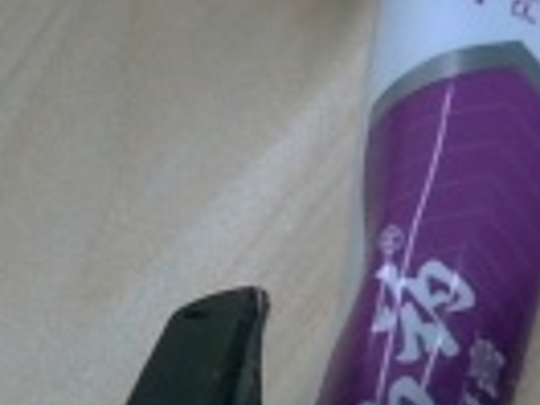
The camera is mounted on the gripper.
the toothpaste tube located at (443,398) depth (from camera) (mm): 108
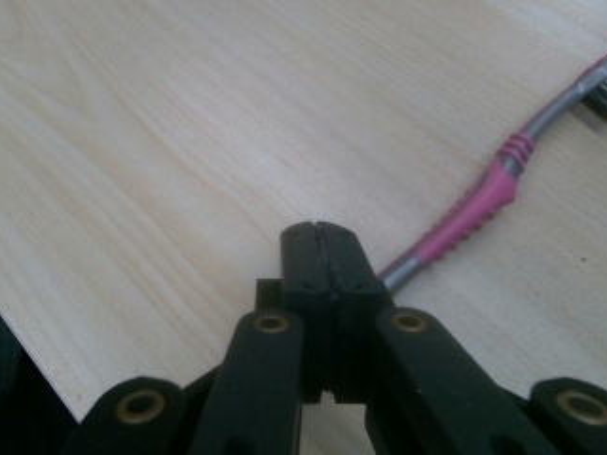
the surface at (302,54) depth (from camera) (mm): 155
